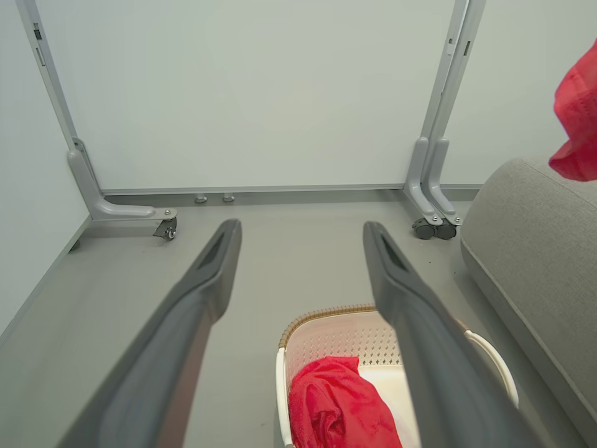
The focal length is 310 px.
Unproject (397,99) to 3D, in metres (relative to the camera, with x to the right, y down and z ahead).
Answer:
(0.276, -0.345, 0.829)

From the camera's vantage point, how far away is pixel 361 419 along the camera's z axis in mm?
451

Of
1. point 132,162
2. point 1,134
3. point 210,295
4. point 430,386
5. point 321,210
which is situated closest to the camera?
point 430,386

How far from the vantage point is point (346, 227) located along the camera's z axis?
3.007 feet

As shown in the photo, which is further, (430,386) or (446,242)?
(446,242)

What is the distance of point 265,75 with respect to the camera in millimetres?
748

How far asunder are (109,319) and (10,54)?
0.532 m

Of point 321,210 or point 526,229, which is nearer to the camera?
point 526,229

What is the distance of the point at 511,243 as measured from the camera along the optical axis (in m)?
0.559

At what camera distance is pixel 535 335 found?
0.509 meters

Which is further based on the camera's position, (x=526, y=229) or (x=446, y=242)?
(x=446, y=242)

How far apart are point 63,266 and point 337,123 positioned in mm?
808

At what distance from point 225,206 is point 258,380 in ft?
1.877

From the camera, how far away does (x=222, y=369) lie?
0.561 metres

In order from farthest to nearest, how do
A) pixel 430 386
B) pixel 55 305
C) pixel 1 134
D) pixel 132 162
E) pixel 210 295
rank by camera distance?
pixel 132 162 > pixel 55 305 > pixel 1 134 > pixel 210 295 > pixel 430 386

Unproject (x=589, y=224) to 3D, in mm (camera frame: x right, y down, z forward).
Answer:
(430, 1, 437)

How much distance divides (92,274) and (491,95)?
1169mm

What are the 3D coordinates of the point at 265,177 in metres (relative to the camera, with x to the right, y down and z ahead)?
(-0.098, -0.144, 0.917)

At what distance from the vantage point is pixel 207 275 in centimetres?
8.5

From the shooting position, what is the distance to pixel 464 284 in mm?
756

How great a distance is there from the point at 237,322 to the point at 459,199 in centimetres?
85.7

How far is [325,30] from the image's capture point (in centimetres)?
70.6

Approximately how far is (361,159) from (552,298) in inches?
23.09
